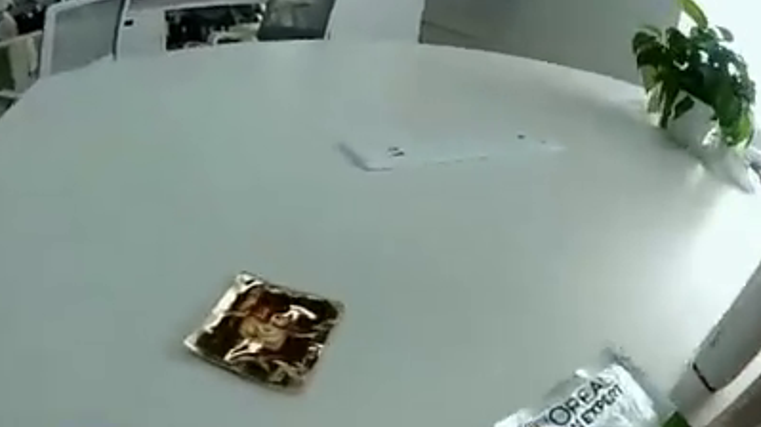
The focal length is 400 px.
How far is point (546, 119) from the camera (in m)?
0.53
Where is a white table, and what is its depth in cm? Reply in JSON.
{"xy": [470, 237], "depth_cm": 27.5}
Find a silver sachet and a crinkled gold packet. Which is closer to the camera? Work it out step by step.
Silver sachet: at (582, 412), depth ≈ 16.3 cm
Crinkled gold packet: at (264, 330), depth ≈ 20.2 cm
Compare the depths: 16.3 < 20.2
Answer: silver sachet
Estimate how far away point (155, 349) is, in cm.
18.8
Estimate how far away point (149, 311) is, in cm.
20.7
